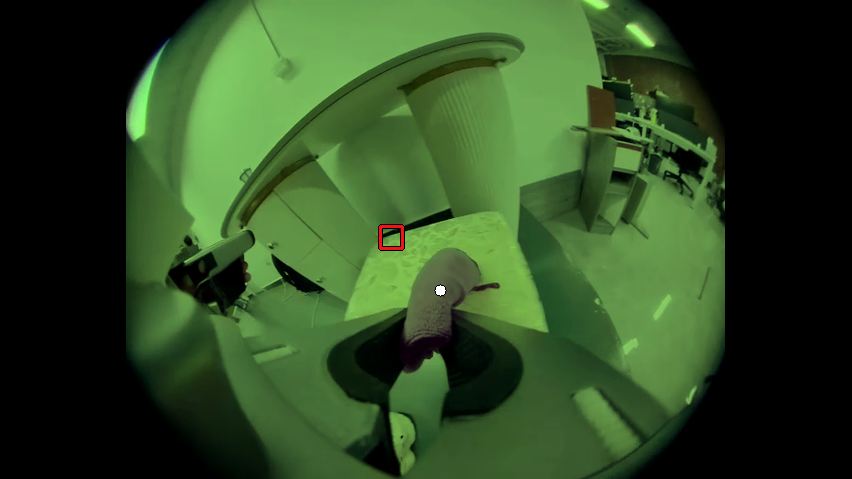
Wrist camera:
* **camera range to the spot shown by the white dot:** 9.6 cm
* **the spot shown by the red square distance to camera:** 35.1 cm
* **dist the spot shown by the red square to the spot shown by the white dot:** 27.5 cm
